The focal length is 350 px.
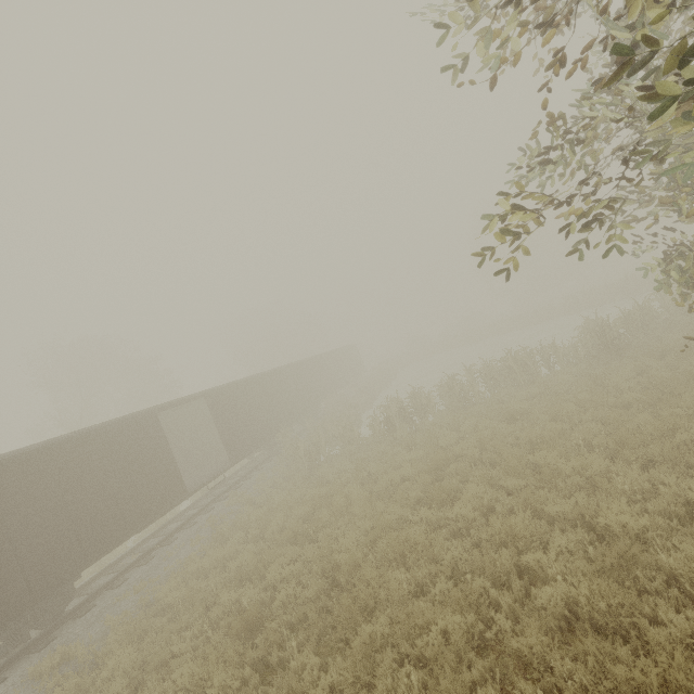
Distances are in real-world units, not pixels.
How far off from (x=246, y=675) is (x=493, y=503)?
5.66 m

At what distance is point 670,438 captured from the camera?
7.25m

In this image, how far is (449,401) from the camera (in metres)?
16.6

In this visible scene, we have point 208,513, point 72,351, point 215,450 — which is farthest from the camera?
point 72,351

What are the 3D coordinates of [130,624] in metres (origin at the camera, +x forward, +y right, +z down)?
(8.33, -5.19, 6.65)

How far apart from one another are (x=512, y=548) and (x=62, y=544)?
37.1 feet

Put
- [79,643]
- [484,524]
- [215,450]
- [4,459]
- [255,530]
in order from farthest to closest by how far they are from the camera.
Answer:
[215,450] > [255,530] > [4,459] > [79,643] > [484,524]

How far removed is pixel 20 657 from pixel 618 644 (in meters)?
12.8

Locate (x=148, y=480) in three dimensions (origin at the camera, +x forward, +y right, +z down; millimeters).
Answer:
(12273, -7038, 4737)

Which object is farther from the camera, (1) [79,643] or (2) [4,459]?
(2) [4,459]

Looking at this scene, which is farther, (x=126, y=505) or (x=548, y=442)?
(x=126, y=505)

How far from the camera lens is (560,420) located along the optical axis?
10.8 m

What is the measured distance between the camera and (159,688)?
20.5ft

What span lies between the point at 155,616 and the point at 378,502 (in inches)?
264

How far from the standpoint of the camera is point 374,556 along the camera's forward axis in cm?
755

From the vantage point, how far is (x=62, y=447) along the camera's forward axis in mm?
10328

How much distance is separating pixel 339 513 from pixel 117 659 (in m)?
5.64

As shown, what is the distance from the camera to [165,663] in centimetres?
697

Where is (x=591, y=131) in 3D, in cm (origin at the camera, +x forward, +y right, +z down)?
(418, 295, -260)

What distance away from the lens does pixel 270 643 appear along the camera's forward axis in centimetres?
659

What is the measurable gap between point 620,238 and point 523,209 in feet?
4.10

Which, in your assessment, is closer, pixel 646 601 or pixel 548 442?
pixel 646 601
